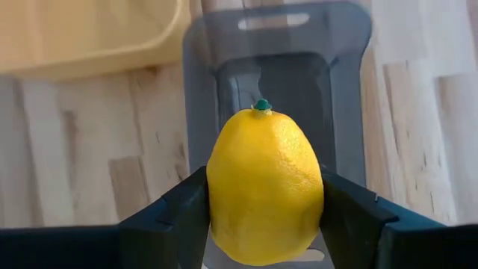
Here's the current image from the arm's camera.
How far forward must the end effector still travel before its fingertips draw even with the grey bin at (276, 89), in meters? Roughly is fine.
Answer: 0.16 meters
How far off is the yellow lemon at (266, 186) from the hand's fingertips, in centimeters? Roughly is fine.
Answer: 3 centimeters
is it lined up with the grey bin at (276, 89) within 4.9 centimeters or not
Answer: yes
